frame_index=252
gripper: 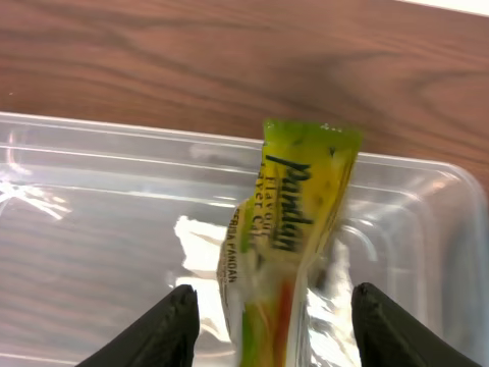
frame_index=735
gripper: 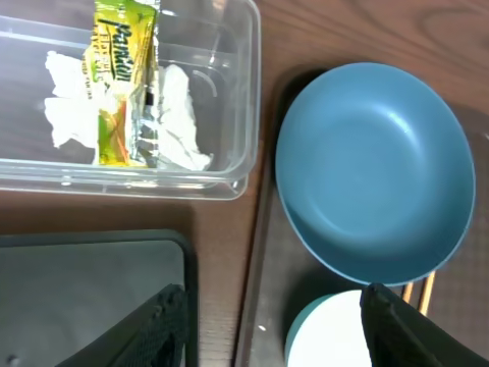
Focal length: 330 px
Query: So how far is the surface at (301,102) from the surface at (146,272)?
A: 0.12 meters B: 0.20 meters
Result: B: 0.20 meters
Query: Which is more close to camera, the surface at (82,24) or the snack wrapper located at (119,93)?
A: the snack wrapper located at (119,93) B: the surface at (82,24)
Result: A: the snack wrapper located at (119,93)
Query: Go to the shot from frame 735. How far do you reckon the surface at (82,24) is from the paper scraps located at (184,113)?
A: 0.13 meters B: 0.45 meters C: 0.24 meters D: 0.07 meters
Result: A: 0.13 meters
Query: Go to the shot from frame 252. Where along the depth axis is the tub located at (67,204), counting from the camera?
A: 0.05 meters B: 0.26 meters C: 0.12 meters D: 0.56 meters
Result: B: 0.26 meters
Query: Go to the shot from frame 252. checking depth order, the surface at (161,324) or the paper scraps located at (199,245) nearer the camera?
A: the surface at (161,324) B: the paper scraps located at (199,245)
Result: A: the surface at (161,324)
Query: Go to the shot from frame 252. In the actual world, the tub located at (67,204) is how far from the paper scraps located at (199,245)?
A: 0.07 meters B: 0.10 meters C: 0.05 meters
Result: B: 0.10 meters
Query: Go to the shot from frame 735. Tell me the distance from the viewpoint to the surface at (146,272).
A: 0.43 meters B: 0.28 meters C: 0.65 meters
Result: B: 0.28 meters
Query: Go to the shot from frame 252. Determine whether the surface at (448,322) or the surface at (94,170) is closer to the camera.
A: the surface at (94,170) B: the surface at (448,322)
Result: B: the surface at (448,322)
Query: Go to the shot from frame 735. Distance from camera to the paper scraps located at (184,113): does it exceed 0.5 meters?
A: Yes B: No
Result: B: No
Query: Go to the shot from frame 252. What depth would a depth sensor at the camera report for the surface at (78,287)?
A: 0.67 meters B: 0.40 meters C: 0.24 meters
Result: C: 0.24 meters
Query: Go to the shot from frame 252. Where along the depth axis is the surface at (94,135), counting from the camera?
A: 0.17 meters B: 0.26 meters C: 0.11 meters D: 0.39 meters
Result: B: 0.26 meters
